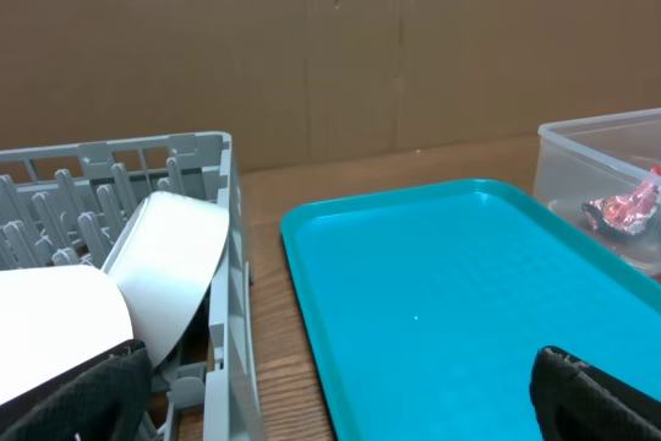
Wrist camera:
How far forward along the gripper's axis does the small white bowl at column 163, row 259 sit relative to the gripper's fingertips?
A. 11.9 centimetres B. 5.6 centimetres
A.
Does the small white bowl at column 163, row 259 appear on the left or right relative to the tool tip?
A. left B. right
A.
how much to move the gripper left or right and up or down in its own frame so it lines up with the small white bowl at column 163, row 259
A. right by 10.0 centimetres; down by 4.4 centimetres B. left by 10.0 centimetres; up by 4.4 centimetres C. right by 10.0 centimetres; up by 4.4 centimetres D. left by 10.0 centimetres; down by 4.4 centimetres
D.
